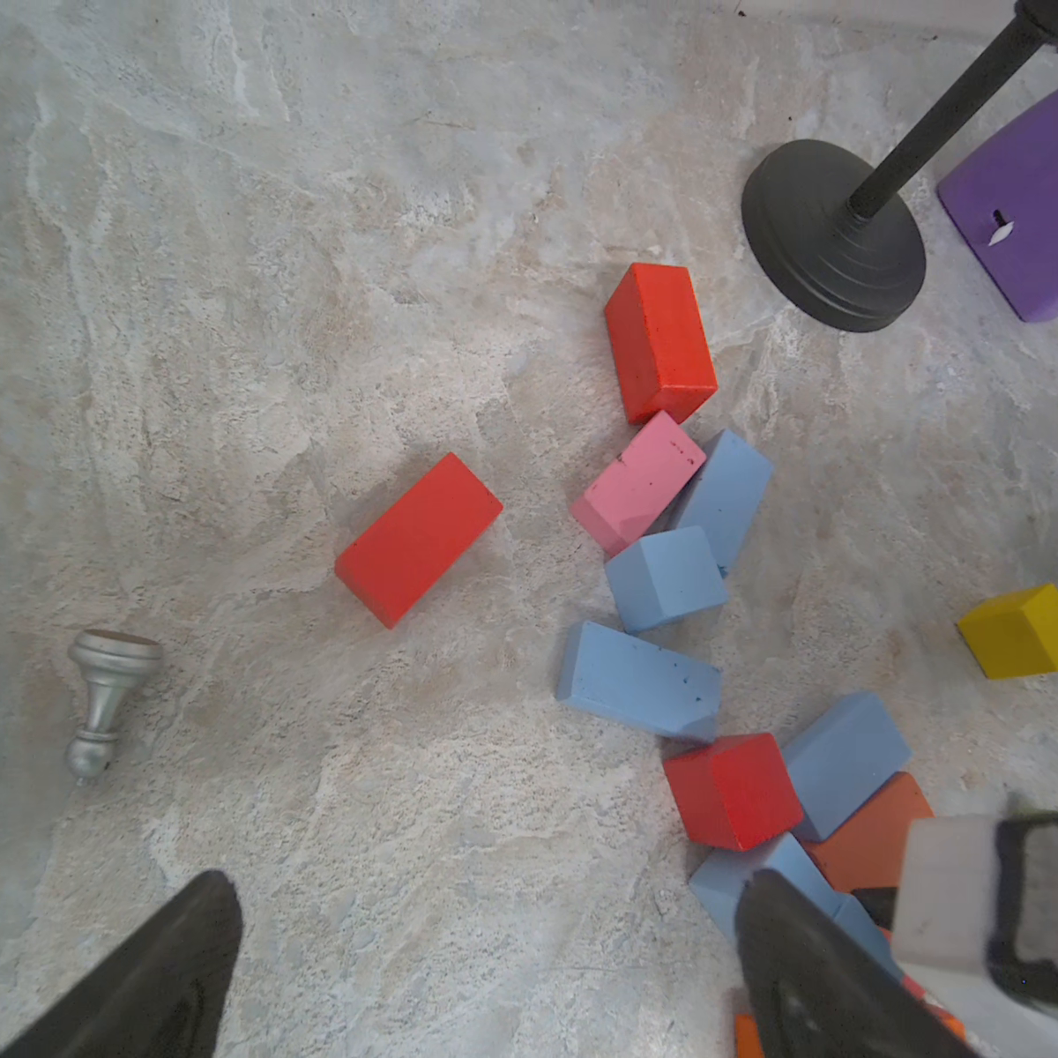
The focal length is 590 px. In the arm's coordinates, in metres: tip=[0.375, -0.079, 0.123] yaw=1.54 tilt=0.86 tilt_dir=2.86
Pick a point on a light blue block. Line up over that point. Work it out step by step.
Light blue block: at (666, 578)
Spot straight below the gripper: (403, 837)
Error right in the picture ≈ 0.087 m
Error up in the picture ≈ 0.081 m
Picture right, in the arm's axes = (cos(yaw), sin(yaw)) = (cos(1.54), sin(1.54)) = (0.031, 1.000)
Picture up, in the arm's axes = (-sin(yaw), cos(yaw)) = (-1.000, 0.031)
Move = error right × picture right + error up × picture up = 0.087 × (0.031, 1.000) + 0.081 × (-1.000, 0.031) = (-0.078, 0.090) m
Goal = tip + move = (0.375, -0.079) + (-0.078, 0.090) = (0.297, 0.011) m
Distance to move = √((-0.078)² + 0.090²) = 0.119 m
Lined up already (within 0.02 m)? 0.119 ≥ 0.02, so no
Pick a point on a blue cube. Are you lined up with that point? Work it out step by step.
Blue cube: at (630, 681)
Spot straight below the gripper: (403, 837)
Error right in the picture ≈ 0.078 m
Error up in the picture ≈ 0.047 m
Picture right, in the arm's axes = (cos(yaw), sin(yaw)) = (cos(1.54), sin(1.54)) = (0.031, 1.000)
Picture up, in the arm's axes = (-sin(yaw), cos(yaw)) = (-1.000, 0.031)
Move = error right × picture right + error up × picture up = 0.078 × (0.031, 1.000) + 0.047 × (-1.000, 0.031) = (-0.045, 0.079) m
Goal = tip + move = (0.375, -0.079) + (-0.045, 0.079) = (0.330, 0.000) m
Distance to move = √((-0.045)² + 0.079²) = 0.091 m
Lined up (within 0.02 m)? 0.091 ≥ 0.02, so no
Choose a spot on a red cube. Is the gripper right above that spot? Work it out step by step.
Red cube: at (730, 780)
Spot straight below the gripper: (403, 837)
Error right in the picture ≈ 0.105 m
Error up in the picture ≈ 0.016 m
Picture right, in the arm's axes = (cos(yaw), sin(yaw)) = (cos(1.54), sin(1.54)) = (0.031, 1.000)
Picture up, in the arm's axes = (-sin(yaw), cos(yaw)) = (-1.000, 0.031)
Move = error right × picture right + error up × picture up = 0.105 × (0.031, 1.000) + 0.016 × (-1.000, 0.031) = (-0.013, 0.105) m
Goal = tip + move = (0.375, -0.079) + (-0.013, 0.105) = (0.362, 0.026) m
Distance to move = √((-0.013)² + 0.105²) = 0.106 m
Lined up (within 0.02 m)? 0.106 ≥ 0.02, so no
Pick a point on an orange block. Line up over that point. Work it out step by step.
Orange block: at (659, 346)
Spot straight below the gripper: (403, 837)
Error right in the picture ≈ 0.094 m
Error up in the picture ≈ 0.175 m
Picture right, in the arm's axes = (cos(yaw), sin(yaw)) = (cos(1.54), sin(1.54)) = (0.031, 1.000)
Picture up, in the arm's axes = (-sin(yaw), cos(yaw)) = (-1.000, 0.031)
Move = error right × picture right + error up × picture up = 0.094 × (0.031, 1.000) + 0.175 × (-1.000, 0.031) = (-0.172, 0.099) m
Goal = tip + move = (0.375, -0.079) + (-0.172, 0.099) = (0.203, 0.020) m
Distance to move = √((-0.172)² + 0.099²) = 0.198 m
Lined up already (within 0.02 m)? 0.198 ≥ 0.02, so no
